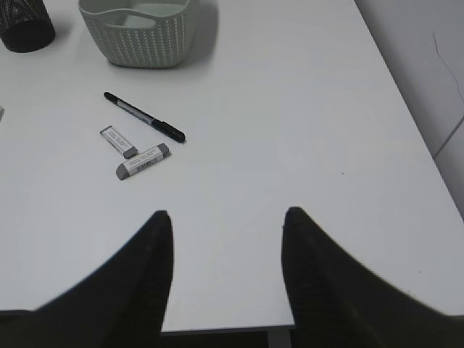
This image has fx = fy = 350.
How far above or below the gripper's pointing line does the basket near <135, 32> sit in the in-hand camera? (in cm) Leave out the unit. Use signs: + is up.
+3.2

Would the basket near <135, 32> remain out ahead of the end effector after it moves 23 centimeters forward?
yep

Q: lateral offset of the basket near <135, 32> from the end effector's fingertips. (in cm) Leave out the unit. Use signs: + is right.
-11.5

